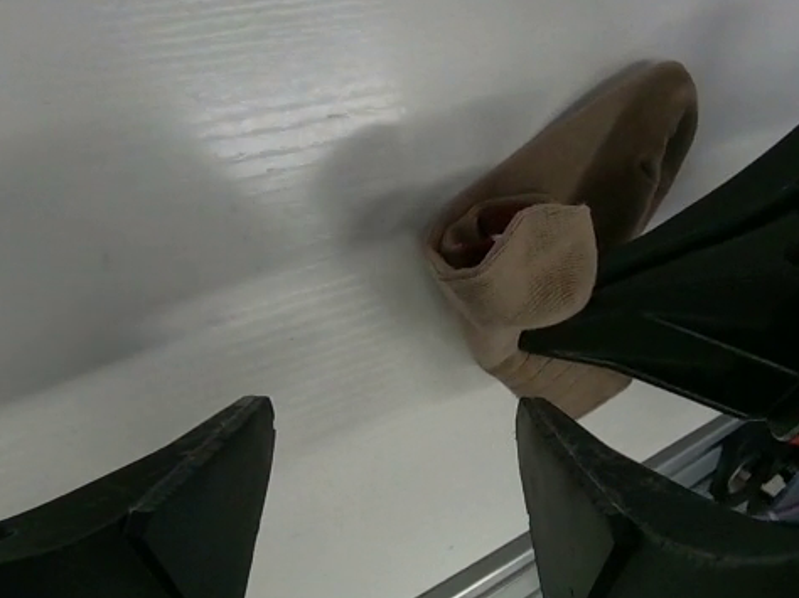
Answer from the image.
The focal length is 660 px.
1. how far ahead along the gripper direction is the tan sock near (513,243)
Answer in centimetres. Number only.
3.8
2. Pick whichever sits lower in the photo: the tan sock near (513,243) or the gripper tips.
the gripper tips
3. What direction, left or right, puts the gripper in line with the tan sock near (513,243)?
right
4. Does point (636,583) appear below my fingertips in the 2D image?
yes
